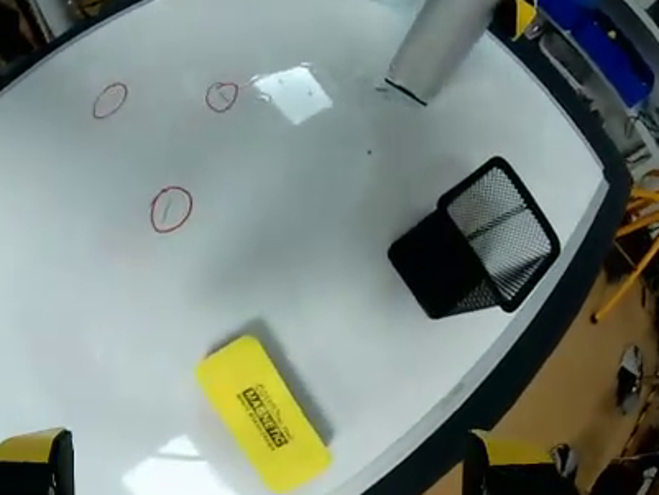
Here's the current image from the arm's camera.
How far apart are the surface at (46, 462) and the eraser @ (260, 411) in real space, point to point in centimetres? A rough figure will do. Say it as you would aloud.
seventeen centimetres
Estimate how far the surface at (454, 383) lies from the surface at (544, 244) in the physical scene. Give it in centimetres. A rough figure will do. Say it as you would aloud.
fourteen centimetres
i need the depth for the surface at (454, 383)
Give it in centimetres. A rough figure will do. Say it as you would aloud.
twenty-six centimetres
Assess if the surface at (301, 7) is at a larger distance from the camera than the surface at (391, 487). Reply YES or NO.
YES
